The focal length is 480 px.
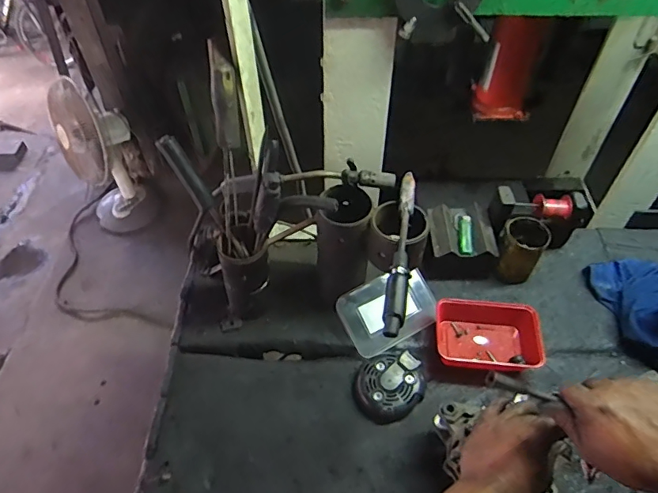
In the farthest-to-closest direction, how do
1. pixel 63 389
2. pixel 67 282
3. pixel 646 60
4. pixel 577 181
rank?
pixel 67 282 → pixel 63 389 → pixel 577 181 → pixel 646 60

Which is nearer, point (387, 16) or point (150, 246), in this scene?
point (387, 16)

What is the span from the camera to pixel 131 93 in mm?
2104

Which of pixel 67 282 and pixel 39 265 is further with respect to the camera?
pixel 39 265

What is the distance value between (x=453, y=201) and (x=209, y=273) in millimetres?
695

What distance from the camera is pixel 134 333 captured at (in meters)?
1.905

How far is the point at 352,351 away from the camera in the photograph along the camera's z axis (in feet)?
2.840

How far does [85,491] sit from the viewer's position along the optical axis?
4.753 feet

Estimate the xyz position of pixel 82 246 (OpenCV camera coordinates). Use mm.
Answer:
(-1120, -2, 2168)

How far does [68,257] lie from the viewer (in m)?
2.105

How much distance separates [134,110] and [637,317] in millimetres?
2075

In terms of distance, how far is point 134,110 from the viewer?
84.71 inches

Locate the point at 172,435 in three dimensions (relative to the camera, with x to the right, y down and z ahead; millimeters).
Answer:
(-249, 301, 757)

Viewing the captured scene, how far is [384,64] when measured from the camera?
0.881 m

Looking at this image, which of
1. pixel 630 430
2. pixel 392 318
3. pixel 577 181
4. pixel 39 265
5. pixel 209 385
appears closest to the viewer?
pixel 630 430

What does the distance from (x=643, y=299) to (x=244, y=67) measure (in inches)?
31.86

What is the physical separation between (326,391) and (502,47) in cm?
76.6

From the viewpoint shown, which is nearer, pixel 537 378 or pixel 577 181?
pixel 537 378

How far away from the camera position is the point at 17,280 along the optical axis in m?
2.372

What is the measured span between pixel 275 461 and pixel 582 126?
1.311 metres

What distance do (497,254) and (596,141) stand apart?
2.792 feet

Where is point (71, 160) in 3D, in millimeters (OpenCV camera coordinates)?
(-1100, -367, 2039)

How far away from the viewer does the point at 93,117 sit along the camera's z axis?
6.133ft
